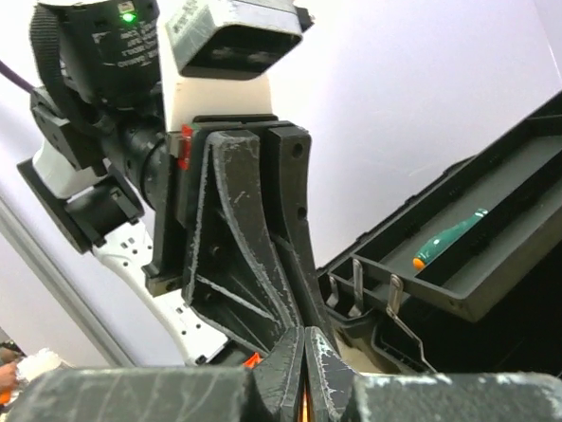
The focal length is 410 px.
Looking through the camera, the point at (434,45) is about 76 cm away.
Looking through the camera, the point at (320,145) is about 78 cm away.
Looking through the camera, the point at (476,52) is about 76 cm away.
